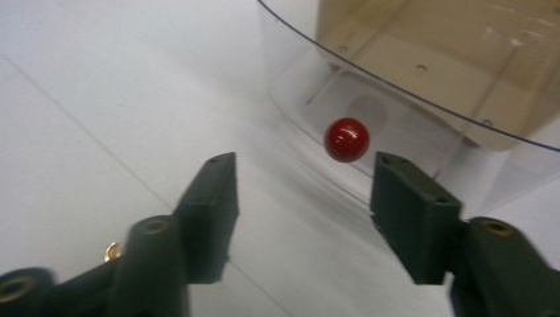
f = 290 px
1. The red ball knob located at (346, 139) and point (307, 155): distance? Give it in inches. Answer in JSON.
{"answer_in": 3.1}
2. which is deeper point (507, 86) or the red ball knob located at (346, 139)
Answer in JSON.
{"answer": "point (507, 86)"}
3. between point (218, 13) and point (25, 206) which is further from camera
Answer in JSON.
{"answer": "point (218, 13)"}
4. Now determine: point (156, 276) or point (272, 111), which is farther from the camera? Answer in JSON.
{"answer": "point (272, 111)"}
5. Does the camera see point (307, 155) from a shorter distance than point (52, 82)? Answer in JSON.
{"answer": true}
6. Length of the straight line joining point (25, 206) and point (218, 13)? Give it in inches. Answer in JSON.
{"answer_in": 7.5}
